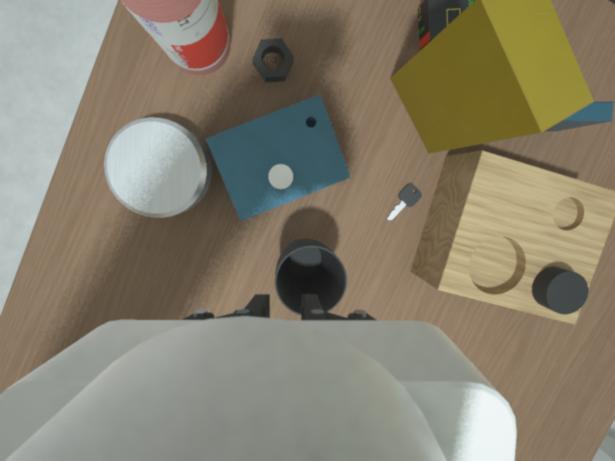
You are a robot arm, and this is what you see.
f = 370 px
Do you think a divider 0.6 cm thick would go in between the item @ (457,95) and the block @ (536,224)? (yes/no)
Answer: yes
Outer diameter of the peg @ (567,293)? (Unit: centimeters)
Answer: approximately 3.7 cm
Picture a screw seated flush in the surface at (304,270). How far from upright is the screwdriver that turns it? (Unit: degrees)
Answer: approximately 0 degrees
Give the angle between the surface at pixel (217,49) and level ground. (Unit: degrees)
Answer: approximately 90 degrees
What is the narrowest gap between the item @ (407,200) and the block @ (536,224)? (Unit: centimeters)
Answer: approximately 1.3 cm
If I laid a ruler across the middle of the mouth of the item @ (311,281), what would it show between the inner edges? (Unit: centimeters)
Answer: approximately 5.3 cm
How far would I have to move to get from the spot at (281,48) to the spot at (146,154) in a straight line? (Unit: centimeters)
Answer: approximately 14.9 cm
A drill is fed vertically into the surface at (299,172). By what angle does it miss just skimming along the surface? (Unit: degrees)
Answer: approximately 90 degrees
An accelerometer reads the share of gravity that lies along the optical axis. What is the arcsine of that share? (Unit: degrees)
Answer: approximately 81 degrees
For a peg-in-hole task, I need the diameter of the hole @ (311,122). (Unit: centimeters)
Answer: approximately 1.0 cm
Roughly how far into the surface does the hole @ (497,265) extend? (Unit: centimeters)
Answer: approximately 1.2 cm
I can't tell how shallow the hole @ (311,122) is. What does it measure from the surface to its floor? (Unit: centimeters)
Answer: approximately 1.7 cm
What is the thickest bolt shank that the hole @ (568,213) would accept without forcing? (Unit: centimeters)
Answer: approximately 2.9 cm
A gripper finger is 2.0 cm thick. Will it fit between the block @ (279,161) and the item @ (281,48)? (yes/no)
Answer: yes
